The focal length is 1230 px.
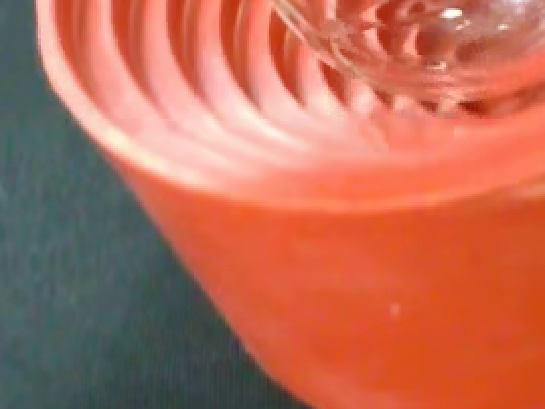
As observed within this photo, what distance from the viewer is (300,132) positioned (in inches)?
5.57

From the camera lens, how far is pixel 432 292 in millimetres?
120

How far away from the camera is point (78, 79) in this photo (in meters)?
0.135

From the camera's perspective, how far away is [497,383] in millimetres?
133

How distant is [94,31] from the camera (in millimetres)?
144

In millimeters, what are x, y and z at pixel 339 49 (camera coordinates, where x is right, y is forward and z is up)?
(7, 137, 17)

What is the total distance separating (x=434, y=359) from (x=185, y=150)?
3.4 centimetres

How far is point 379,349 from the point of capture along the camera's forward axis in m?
0.132

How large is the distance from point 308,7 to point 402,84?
0.044ft

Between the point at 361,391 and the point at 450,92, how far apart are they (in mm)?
36

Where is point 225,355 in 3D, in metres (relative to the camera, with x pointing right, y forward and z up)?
(-0.006, 0.168, -0.020)

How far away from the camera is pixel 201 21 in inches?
6.05

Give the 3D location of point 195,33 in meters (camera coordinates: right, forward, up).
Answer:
(-0.010, 0.153, 0.021)

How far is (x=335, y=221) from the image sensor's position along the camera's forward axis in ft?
0.372

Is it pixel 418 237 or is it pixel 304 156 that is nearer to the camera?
pixel 418 237

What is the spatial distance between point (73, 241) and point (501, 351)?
0.082 m

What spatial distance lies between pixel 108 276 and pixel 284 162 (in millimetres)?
57

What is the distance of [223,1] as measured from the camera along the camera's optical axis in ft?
0.509

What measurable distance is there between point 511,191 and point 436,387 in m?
0.035
